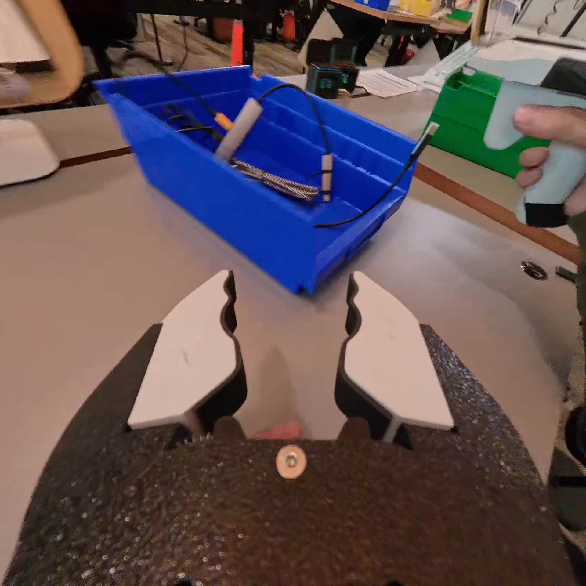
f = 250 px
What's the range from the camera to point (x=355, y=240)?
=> Looks like 24.2 centimetres.
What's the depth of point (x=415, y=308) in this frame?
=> I'd estimate 26.9 centimetres.
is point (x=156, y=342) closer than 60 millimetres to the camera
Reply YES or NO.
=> NO
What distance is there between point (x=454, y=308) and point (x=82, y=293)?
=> My estimate is 37.7 centimetres.
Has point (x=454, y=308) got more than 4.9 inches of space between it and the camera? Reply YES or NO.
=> YES
